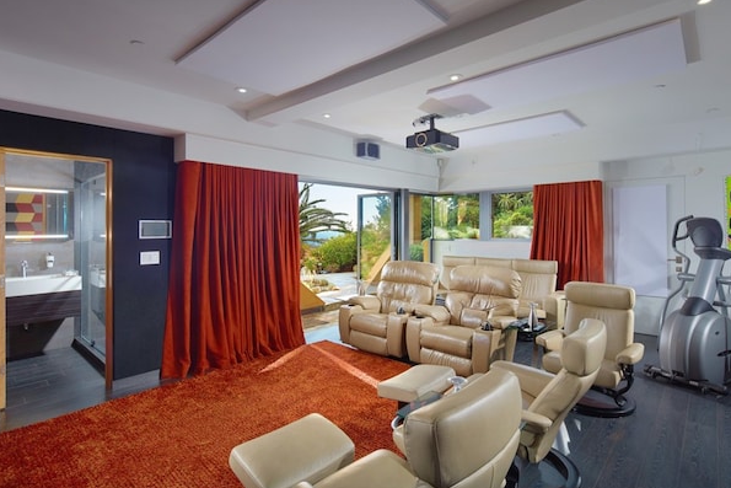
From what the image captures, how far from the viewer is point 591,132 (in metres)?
5.26

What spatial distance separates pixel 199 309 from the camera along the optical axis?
4.11 m

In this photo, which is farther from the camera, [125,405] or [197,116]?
[197,116]

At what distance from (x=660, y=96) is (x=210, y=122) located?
14.4ft

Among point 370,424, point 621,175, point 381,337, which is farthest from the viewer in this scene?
point 621,175

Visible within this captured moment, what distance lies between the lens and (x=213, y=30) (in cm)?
254

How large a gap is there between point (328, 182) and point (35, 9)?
352 centimetres

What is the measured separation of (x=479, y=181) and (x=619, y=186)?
199cm

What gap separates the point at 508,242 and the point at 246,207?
4335mm

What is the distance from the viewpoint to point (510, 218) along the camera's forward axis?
6.76 m

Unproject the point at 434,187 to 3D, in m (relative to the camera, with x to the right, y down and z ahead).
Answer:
(1.22, -1.00, 7.08)

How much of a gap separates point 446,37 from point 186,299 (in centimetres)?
329

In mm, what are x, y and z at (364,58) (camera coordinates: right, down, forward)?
(-7, -1253, 2719)

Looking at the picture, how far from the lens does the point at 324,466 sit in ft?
5.79

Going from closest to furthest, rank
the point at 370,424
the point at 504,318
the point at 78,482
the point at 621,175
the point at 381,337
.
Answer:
the point at 78,482 < the point at 370,424 < the point at 504,318 < the point at 381,337 < the point at 621,175

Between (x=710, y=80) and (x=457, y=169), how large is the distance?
379 centimetres

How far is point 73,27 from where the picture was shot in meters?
2.55

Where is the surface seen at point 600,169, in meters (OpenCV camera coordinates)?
(3.21, -1.02, 5.44)

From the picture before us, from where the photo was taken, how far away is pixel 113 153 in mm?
3699

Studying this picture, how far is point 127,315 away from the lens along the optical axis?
12.4ft

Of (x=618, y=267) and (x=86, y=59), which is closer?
(x=86, y=59)

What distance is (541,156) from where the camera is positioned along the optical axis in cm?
593

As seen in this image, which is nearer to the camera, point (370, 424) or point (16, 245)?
point (370, 424)
